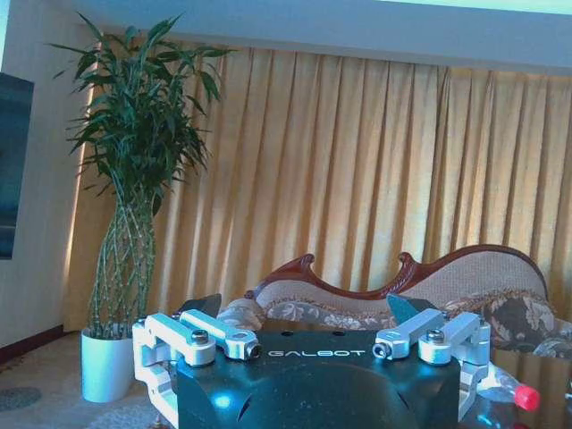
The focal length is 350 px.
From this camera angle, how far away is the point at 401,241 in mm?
2569

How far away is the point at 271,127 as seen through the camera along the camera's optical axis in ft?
8.67

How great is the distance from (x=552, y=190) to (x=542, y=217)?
20.8 cm

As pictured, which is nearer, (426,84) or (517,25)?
(517,25)

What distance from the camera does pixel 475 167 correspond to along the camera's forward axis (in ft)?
8.49

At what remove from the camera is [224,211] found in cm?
264.6

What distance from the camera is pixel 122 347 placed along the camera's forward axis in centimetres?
187.9

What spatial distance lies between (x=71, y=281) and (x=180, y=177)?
1.14 meters

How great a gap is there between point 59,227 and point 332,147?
206.8cm

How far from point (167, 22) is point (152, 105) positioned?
1.397ft

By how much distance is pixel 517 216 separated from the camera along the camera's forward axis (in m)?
2.55

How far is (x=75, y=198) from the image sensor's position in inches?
104.17

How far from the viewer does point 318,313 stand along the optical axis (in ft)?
5.88

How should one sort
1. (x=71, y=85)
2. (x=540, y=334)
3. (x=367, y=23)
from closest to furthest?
(x=540, y=334) → (x=367, y=23) → (x=71, y=85)

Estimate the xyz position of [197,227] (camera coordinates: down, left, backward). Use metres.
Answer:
(0.067, 0.673, -2.628)

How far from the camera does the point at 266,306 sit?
182.2cm

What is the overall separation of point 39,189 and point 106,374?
131.1 centimetres

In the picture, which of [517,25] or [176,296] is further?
[176,296]

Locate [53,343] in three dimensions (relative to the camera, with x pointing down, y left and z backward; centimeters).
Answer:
(89.8, 168.6, -250.2)

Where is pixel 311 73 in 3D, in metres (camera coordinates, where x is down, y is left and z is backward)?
(-1.088, -0.174, -2.641)

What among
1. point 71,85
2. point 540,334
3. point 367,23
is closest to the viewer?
point 540,334

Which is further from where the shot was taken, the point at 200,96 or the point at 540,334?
the point at 200,96

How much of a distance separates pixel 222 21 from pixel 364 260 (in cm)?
188.1
